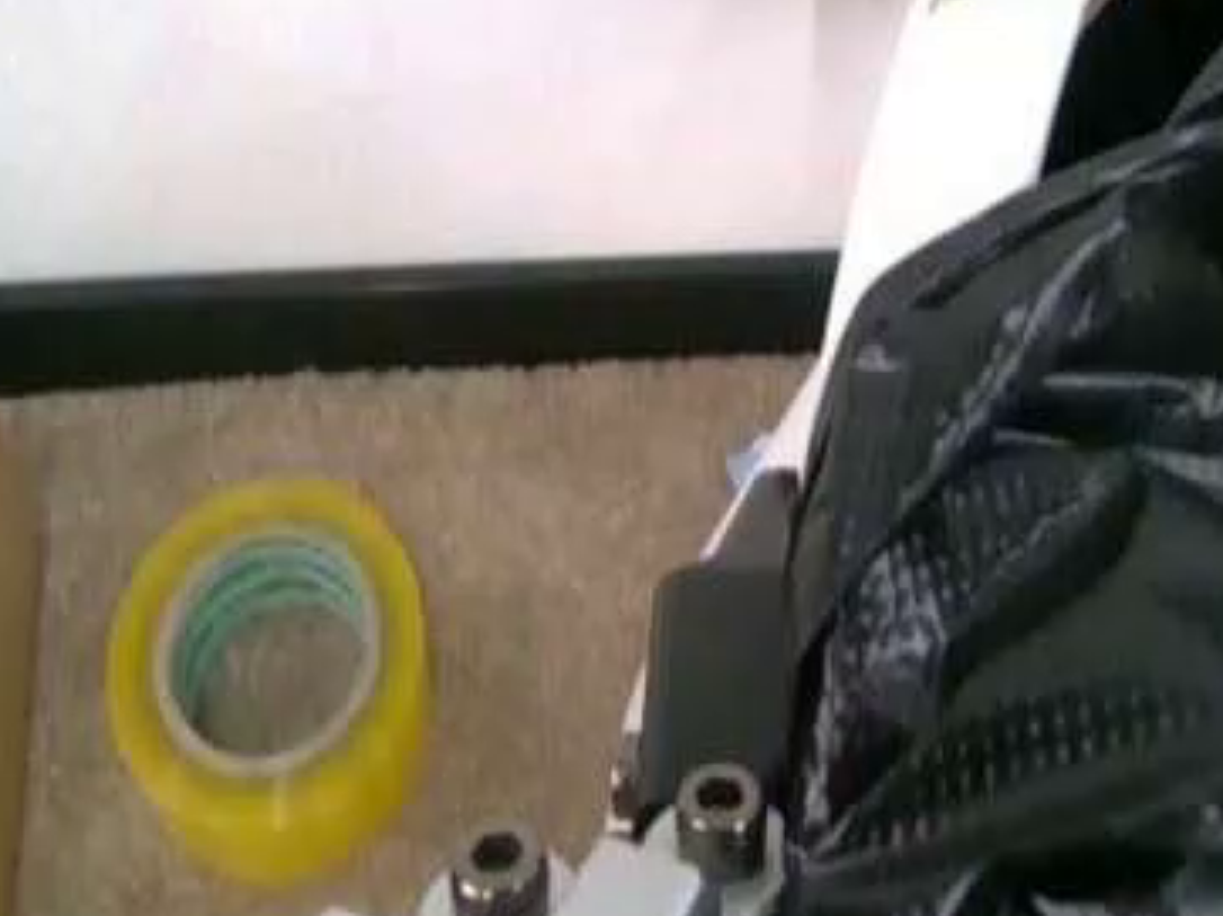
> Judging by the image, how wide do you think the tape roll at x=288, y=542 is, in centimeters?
around 12.2 cm
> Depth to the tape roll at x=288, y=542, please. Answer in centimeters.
around 46.6 cm
